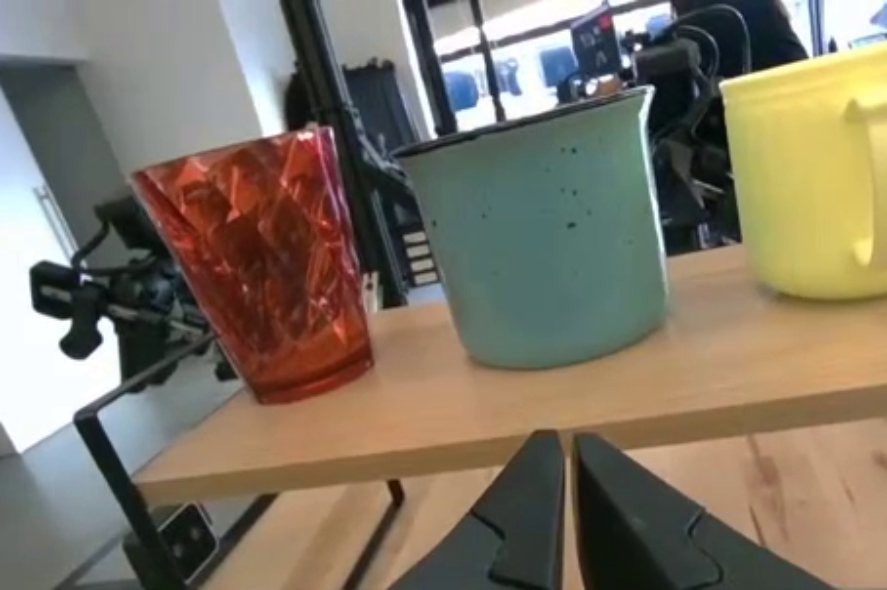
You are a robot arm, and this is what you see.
Operator: In a copy of this image mirrored top-to-bottom, is the teal mug @ 534,184 to the left or right of the yellow mug @ 846,120?
Robot: left
Operator: If you're looking at the teal mug @ 534,184 in the image and want to look at the yellow mug @ 846,120 next, which way do you shift your gaze, left or right?
Robot: right
